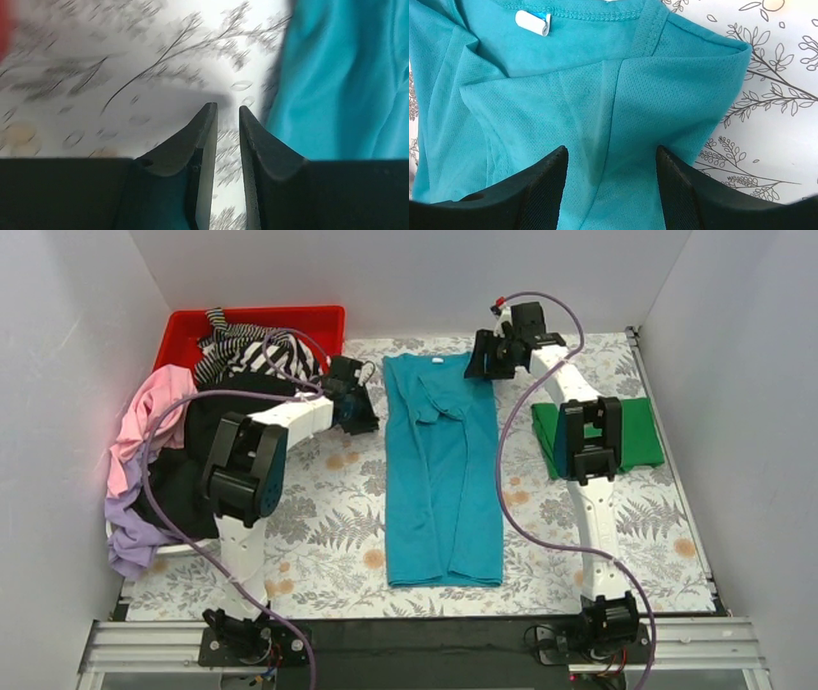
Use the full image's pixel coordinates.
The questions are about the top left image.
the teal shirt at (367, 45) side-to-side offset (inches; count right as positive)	3.0
